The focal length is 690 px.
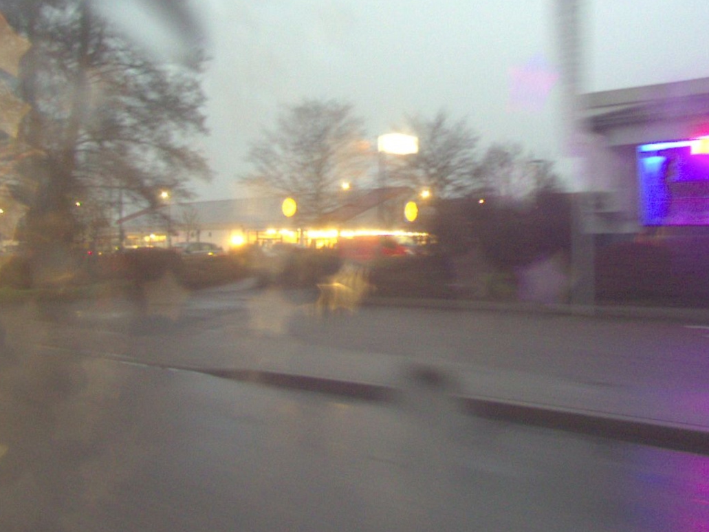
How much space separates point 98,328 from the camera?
42.8 ft

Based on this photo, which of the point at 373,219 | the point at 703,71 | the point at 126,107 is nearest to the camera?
the point at 703,71

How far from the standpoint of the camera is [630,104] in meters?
15.1

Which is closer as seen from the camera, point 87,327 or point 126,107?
point 87,327

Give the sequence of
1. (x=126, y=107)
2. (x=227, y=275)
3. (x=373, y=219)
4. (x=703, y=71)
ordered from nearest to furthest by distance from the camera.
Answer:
(x=703, y=71), (x=373, y=219), (x=126, y=107), (x=227, y=275)

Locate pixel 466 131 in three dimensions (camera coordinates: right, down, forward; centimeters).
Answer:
(558, -654, 3449)

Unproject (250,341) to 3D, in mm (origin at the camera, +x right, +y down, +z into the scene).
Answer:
(-1682, 1173, 11028)

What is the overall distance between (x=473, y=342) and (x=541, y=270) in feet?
14.4

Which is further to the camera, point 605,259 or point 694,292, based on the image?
point 605,259

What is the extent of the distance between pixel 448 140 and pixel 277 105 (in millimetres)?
9116

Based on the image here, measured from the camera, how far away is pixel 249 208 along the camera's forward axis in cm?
2998

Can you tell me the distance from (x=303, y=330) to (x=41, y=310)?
777cm

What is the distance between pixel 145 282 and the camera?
20.0m

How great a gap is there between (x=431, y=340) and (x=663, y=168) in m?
9.87

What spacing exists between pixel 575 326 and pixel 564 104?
387cm

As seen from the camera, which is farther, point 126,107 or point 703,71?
point 126,107

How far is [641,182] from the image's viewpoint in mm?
15013

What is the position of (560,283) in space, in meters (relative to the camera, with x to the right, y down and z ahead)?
(3.98, 0.33, 13.64)

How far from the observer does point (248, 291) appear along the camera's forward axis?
2267 cm

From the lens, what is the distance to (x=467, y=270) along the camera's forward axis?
50.6 feet

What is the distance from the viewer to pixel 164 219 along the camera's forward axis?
25356mm

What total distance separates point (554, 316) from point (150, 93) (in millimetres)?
17259

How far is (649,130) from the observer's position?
1365 centimetres
